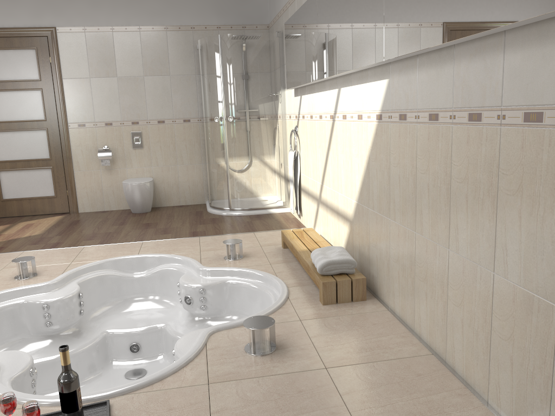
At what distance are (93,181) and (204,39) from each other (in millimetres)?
2161

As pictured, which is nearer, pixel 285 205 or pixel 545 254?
pixel 545 254

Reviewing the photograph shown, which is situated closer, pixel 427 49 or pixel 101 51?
pixel 427 49

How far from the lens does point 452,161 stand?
1.89 meters

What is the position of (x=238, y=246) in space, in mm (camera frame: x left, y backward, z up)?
(300, -3665, -291)

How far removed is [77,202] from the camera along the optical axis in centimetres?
578

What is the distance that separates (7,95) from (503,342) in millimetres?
5696

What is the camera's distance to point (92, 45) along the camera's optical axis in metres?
5.50

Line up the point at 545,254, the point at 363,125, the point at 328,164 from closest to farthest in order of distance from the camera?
the point at 545,254
the point at 363,125
the point at 328,164

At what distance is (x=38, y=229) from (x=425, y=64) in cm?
434

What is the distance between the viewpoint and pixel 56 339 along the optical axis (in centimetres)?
324

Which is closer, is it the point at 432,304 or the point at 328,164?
the point at 432,304

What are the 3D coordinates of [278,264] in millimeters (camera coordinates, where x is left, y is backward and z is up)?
(-6, -3507, -409)

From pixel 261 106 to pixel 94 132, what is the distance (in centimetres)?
209

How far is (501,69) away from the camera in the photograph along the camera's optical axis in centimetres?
155

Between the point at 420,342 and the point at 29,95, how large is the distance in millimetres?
5164

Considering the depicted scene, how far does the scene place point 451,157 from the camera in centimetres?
190

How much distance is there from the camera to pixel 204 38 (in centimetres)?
508

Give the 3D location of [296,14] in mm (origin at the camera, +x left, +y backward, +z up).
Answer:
(-155, -3975, 1603)

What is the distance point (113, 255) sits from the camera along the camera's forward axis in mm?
3901

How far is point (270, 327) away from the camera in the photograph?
7.35 feet

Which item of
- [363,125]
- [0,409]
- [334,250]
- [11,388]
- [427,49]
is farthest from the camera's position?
[334,250]

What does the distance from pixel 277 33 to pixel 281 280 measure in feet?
9.66
